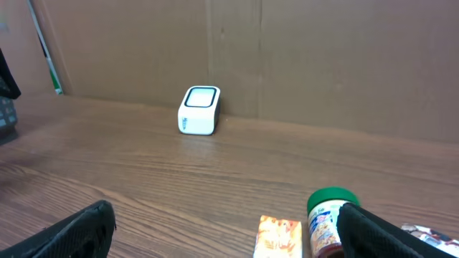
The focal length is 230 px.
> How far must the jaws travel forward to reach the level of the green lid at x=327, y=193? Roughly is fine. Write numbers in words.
one hundred fifty-five millimetres
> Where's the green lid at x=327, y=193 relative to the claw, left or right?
right
